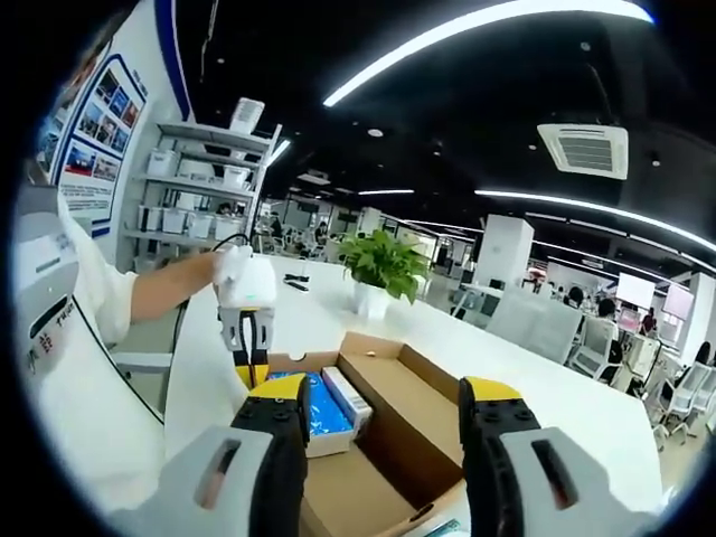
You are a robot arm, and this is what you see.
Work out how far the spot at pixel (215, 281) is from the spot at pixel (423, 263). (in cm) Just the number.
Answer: 72.8
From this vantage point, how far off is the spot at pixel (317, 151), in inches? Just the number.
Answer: 162.7
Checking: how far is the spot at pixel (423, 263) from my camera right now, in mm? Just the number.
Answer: 859
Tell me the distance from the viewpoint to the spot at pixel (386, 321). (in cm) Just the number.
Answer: 89.4
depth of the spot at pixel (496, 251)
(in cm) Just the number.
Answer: 495.6
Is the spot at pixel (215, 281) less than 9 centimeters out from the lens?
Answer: nope
